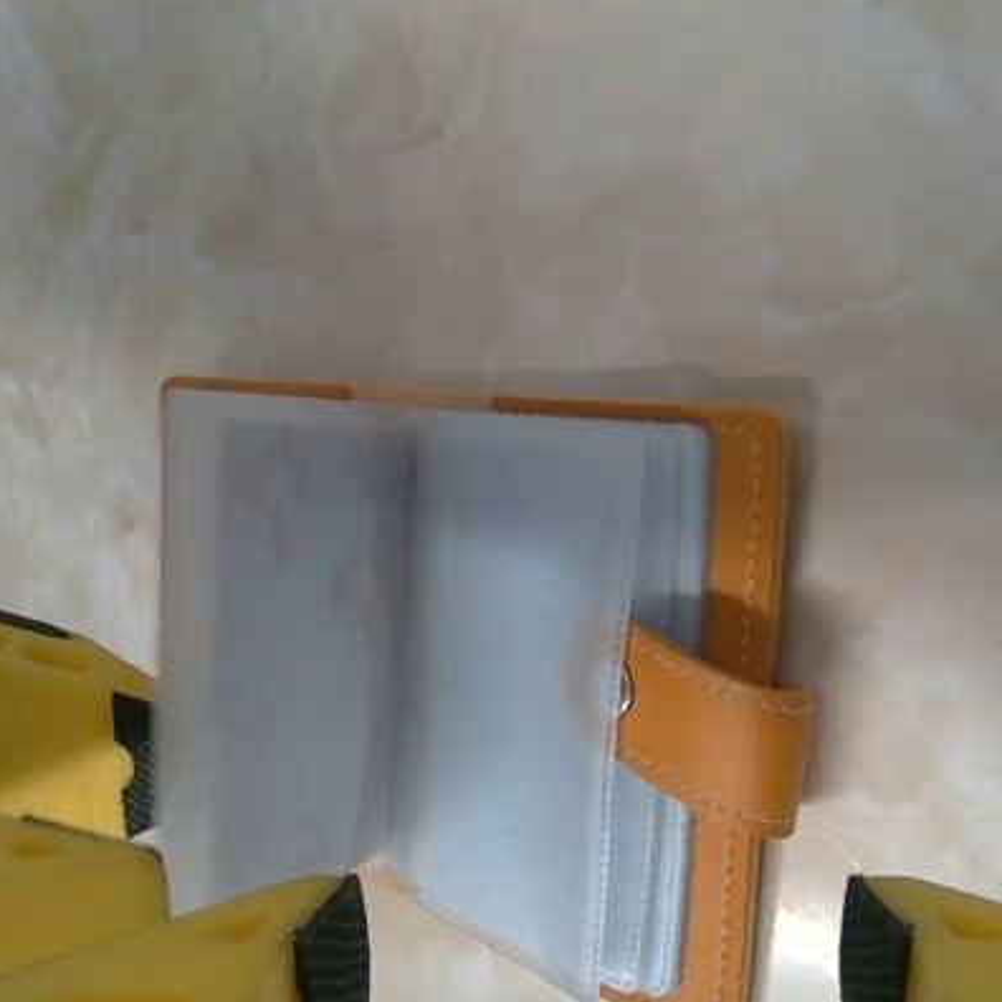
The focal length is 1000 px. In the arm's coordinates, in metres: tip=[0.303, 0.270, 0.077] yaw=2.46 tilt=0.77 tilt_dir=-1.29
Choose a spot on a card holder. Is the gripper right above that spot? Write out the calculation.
Card holder: at (461, 666)
Spot straight below the gripper: (887, 776)
Error right in the image ~ -0.068 m
Error up in the image ~ 0.013 m
Image right, in the arm's axes = (cos(yaw), sin(yaw)) = (cos(2.46), sin(2.46)) = (-0.777, 0.630)
Image up, in the arm's axes = (-sin(yaw), cos(yaw)) = (-0.630, -0.777)
Move = error right * image right + error up * image up = -0.068 * (-0.777, 0.630) + 0.013 * (-0.630, -0.777) = (0.045, -0.053) m
Goal = tip + move = (0.303, 0.270) + (0.045, -0.053) = (0.348, 0.217) m
Length of the move = sqrt(0.045**2 + (-0.053)**2) = 0.070 m
Lined up (within 0.02 m)? 0.070 >= 0.02, so no
